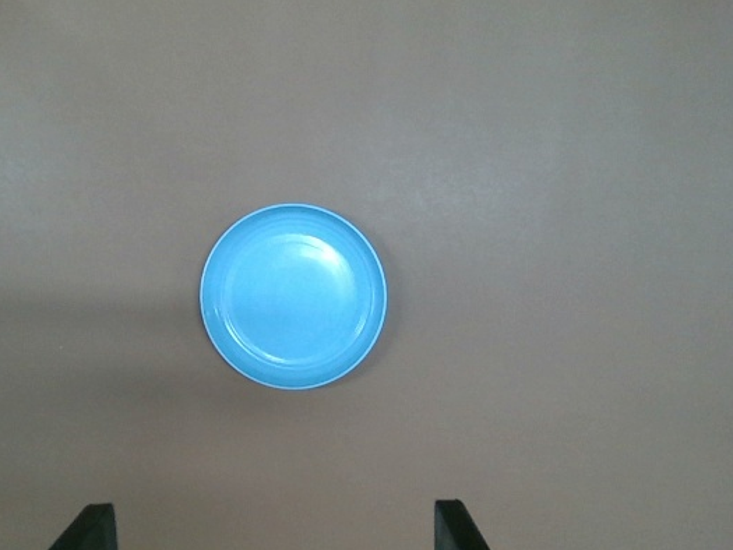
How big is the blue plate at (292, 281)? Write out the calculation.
Real size ≈ 19.7 cm
Edge pixels: (200, 296), (386, 296)
Apparent size = 386 - 200 = 186 px
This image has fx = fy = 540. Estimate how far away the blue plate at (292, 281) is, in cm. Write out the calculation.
Distance from the camera = focal length × real size / apparent size = 540 × 19.7 / 186 = 57.2 cm
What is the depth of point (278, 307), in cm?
59.2
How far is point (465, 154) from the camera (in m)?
0.567
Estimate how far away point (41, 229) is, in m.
0.599
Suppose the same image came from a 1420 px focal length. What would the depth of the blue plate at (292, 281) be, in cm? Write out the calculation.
Distance from the camera = focal length × real size / apparent size = 1420 × 19.7 / 186 = 150.4 cm
